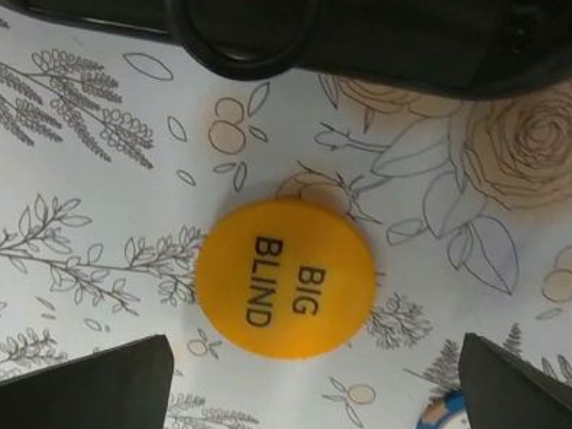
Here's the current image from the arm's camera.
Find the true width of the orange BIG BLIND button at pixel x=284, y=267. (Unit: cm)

Around 5 centimeters.

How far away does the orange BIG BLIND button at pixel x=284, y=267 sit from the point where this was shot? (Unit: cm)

Around 15 centimeters.

